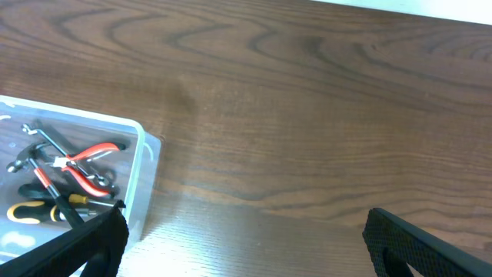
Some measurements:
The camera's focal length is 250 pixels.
(1) What is the Euclidean distance from the gripper fingertips to the container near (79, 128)?
1) 25.7 cm
2) 62.4 cm
3) 16.5 cm
4) 40.1 cm
Solution: 4) 40.1 cm
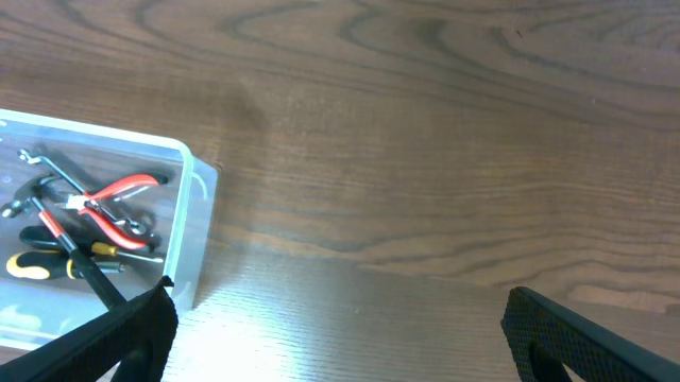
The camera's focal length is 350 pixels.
(2) What is the Euclidean distance from the gripper fingertips to the container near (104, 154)?
1) 39.7 cm
2) 82.6 cm
3) 172.1 cm
4) 358.4 cm
Solution: 1) 39.7 cm
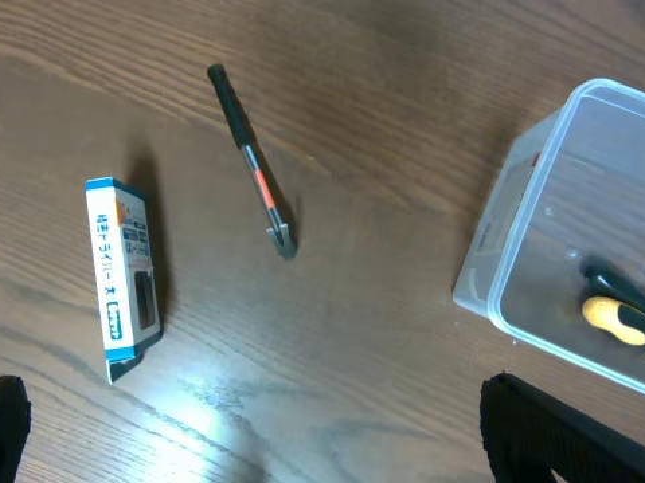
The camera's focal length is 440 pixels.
(3) What is the Euclidean distance from the gripper fingertips to the fat yellow-and-black handle near (610, 315)?
1) 75.5 cm
2) 37.7 cm
3) 18.8 cm
Solution: 2) 37.7 cm
